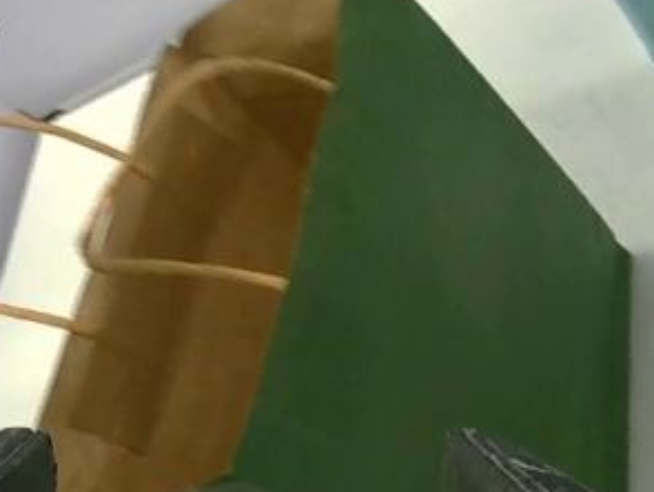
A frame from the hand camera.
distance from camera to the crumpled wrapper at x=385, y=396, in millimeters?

No crumpled wrapper in view, so I can't say.

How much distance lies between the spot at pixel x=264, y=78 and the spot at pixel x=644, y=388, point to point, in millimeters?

Approximately 252 mm

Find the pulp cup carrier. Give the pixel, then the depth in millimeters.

I can't spot any pulp cup carrier.

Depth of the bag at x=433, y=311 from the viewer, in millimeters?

Approximately 325 mm

